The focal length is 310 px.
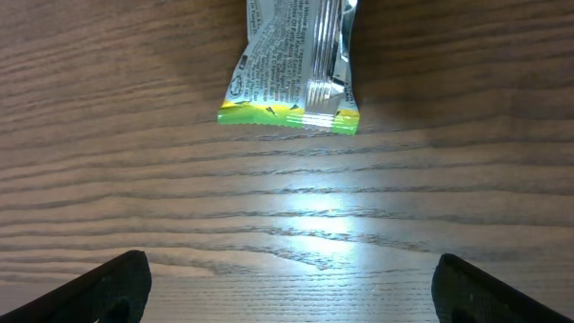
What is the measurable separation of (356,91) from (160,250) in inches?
5.56

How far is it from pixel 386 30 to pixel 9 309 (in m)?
0.309

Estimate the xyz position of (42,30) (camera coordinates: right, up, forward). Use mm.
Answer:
(-121, 64, 151)

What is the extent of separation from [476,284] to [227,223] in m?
0.121

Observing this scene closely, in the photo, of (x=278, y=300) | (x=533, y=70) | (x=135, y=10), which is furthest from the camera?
(x=278, y=300)

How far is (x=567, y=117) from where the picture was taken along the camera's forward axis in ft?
0.396

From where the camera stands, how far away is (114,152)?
16.6 centimetres

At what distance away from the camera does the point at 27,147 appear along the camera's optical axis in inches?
6.92

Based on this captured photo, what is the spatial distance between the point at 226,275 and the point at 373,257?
0.275 feet

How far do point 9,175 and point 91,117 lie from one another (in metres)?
0.075

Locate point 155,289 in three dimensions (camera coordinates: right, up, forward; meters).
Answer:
(-0.082, -0.079, 0.192)

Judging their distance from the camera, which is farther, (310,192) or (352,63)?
(310,192)

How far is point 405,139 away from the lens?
135mm

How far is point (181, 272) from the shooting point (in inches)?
7.24

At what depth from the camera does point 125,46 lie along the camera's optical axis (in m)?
0.146

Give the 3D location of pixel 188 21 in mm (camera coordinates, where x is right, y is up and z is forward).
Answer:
(-44, 62, 136)

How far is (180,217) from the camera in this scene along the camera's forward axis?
0.562ft

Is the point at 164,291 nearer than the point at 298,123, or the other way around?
the point at 298,123

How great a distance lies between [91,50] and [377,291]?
0.619 feet

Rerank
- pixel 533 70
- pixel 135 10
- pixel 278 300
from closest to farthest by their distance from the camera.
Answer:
pixel 533 70 < pixel 135 10 < pixel 278 300

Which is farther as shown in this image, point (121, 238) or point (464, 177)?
point (121, 238)

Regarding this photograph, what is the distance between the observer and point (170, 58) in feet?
0.470

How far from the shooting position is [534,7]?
0.111m
